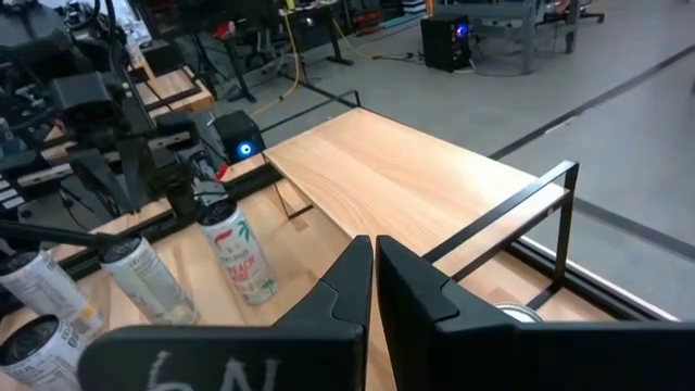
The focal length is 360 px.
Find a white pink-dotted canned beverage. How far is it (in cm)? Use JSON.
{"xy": [223, 222], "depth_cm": 40.6}
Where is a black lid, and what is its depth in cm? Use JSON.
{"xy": [35, 332], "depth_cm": 34.0}
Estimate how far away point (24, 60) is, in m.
0.294
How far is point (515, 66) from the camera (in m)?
2.716
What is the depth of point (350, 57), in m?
3.636
